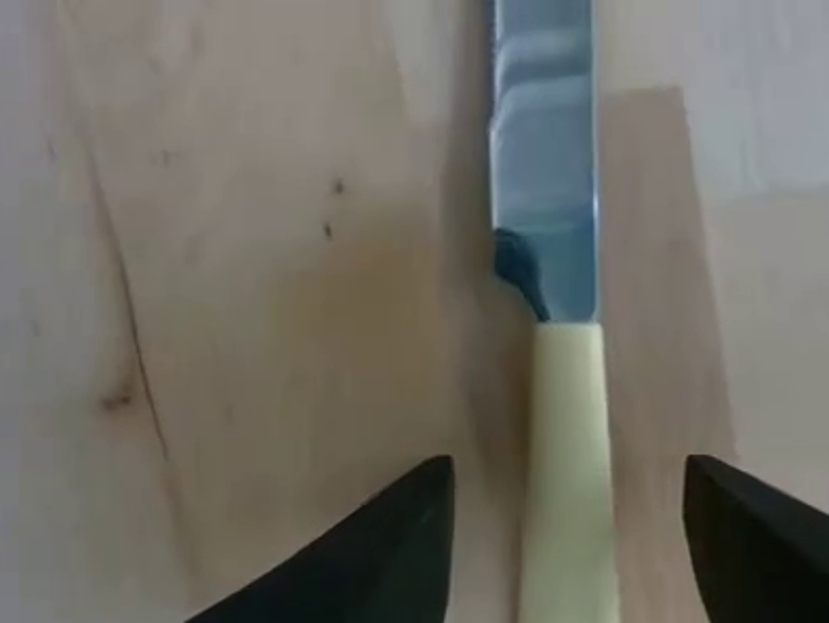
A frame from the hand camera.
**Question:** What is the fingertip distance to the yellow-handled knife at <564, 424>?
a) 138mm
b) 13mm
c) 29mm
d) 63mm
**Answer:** b)

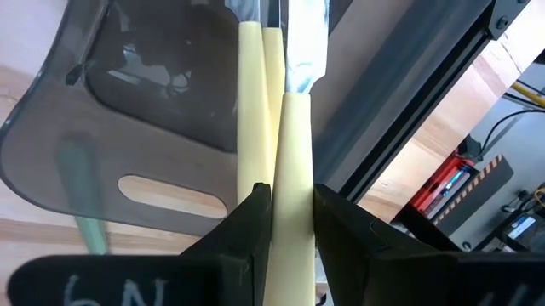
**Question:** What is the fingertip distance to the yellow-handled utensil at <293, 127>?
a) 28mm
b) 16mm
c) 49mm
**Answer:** a)

